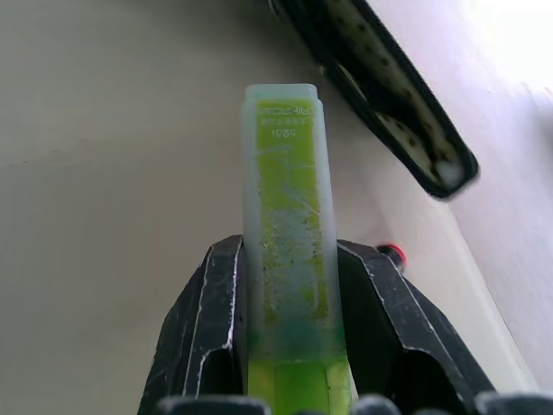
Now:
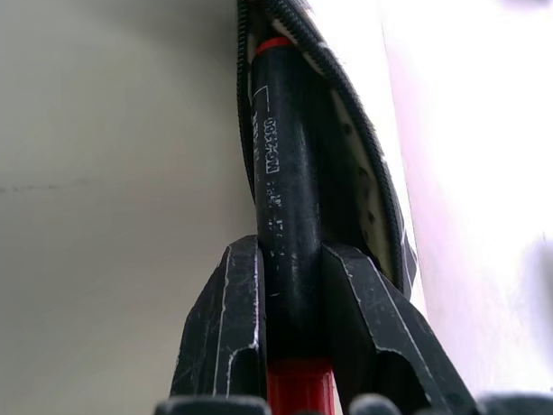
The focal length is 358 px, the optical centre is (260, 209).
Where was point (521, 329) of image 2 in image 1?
[538, 193]
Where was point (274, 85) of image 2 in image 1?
moved
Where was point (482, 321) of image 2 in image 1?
[498, 193]
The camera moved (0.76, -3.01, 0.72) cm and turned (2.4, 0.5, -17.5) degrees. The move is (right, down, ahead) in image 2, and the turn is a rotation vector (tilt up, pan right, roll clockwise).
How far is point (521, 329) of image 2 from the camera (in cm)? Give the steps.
In image 1: (538, 193)
Lens distortion: small
Corrected for the turn = (538, 193) rotated by (-2.4, -0.5, 17.5) degrees = (524, 291)
Parallax in y = 291 − 329 = -38 px
Pixels from centre = 291 − 209 = 82 px
Depth = (focal length × move down − pixels from centre × move ahead) ÷ parallax = (358 × (-3.01) − 82 × 0.72) ÷ (-38) = (-1077.58 − 59.04) ÷ (-38) = -1136.62 ÷ (-38) = 29.9 cm
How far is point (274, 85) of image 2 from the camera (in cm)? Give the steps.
In image 1: it moved, so can't triangulate
Depth by eye ≈ 10.3 cm
